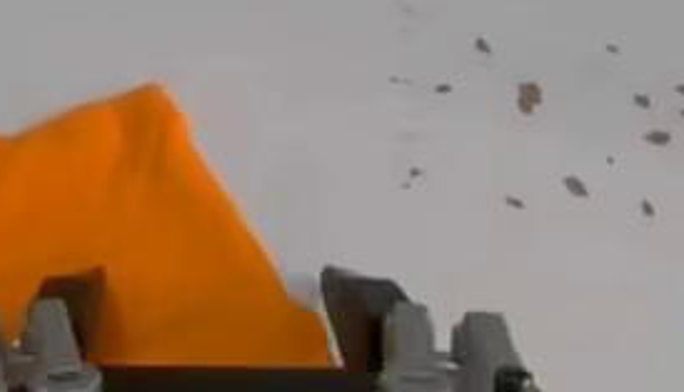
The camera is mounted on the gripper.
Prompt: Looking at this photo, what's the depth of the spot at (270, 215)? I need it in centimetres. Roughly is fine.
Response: Approx. 25 cm

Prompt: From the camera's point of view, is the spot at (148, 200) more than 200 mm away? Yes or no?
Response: Yes

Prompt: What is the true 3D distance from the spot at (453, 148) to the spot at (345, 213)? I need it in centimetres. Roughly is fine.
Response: Approx. 5 cm

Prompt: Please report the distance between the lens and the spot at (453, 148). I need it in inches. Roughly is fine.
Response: Approx. 11 in

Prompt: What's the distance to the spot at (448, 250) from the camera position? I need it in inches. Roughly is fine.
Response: Approx. 10 in

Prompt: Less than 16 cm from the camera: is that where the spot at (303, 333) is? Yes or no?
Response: No

